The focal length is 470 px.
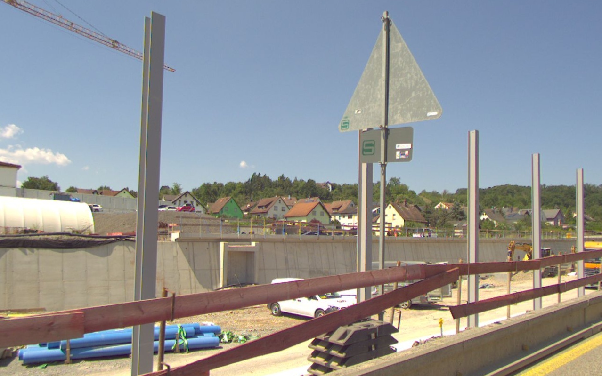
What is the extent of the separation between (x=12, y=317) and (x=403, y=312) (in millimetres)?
19725

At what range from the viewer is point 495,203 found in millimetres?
14186

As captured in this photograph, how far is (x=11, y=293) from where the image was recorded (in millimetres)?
22736

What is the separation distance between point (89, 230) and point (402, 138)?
5755 cm

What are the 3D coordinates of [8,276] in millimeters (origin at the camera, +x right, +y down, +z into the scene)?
(-15154, 4404, 22853)

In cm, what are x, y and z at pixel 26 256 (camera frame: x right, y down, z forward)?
(-1468, 349, 2374)

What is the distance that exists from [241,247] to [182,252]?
179 inches

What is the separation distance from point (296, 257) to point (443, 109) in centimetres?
3430

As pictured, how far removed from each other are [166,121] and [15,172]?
237 feet

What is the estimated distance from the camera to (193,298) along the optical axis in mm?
30262

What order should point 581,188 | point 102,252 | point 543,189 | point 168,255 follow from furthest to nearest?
point 168,255 → point 102,252 → point 581,188 → point 543,189

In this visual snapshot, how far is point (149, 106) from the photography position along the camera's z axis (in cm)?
643

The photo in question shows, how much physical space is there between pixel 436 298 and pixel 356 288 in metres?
4.69

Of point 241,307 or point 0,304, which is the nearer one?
point 0,304

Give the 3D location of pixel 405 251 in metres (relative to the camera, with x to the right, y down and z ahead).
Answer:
(10.93, 6.43, 50.05)

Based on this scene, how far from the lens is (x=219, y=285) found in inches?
1257

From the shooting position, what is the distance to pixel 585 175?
68.3 feet

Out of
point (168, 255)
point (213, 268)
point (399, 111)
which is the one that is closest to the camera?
point (399, 111)

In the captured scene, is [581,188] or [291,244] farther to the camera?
[291,244]

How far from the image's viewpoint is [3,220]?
49251 mm

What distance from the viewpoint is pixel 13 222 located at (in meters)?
49.9

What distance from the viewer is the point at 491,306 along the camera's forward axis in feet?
89.0
